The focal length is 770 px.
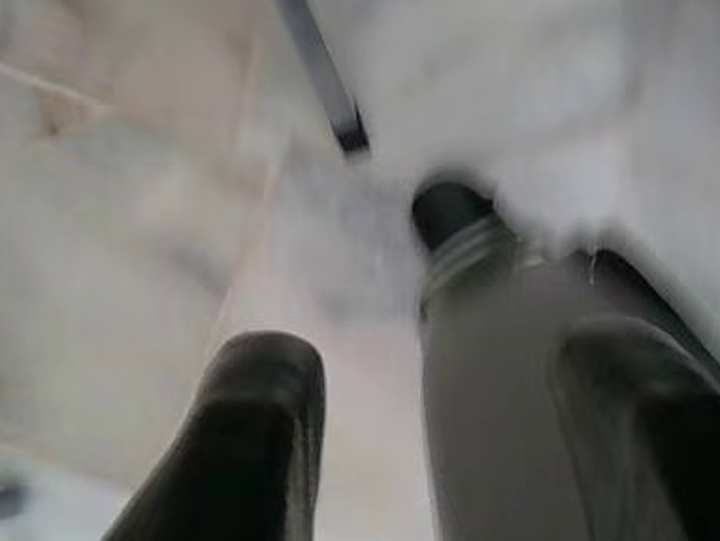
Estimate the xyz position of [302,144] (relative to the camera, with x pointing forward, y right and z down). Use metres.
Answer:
(0.632, -0.047, -0.102)

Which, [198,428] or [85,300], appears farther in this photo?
[85,300]

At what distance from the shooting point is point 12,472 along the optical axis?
68.8cm

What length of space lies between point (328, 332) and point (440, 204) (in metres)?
0.14

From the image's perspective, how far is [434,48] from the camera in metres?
0.61

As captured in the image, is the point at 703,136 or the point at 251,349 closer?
the point at 251,349

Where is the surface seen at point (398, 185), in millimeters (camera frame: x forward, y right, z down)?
(623, 31, -67)

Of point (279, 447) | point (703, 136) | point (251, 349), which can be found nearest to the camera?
point (279, 447)

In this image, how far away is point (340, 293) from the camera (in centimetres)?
63.4

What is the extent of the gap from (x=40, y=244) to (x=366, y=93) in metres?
0.31

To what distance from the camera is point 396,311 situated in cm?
62.8

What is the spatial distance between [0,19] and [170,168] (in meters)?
0.19

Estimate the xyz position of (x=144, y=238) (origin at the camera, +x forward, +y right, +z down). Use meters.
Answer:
(0.655, -0.182, -0.026)

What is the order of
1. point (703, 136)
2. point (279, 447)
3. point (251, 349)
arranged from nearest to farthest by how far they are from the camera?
1. point (279, 447)
2. point (251, 349)
3. point (703, 136)

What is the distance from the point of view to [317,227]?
2.079 ft

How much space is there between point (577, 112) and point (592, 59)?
4.2cm

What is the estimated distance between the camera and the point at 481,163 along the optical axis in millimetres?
613

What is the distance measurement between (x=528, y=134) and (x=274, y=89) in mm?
208

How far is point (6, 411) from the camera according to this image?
2.246ft

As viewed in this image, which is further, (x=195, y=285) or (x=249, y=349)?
(x=195, y=285)

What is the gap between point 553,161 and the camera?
606 millimetres

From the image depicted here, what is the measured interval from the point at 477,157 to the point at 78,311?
0.36m

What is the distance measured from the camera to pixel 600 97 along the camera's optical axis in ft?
1.97
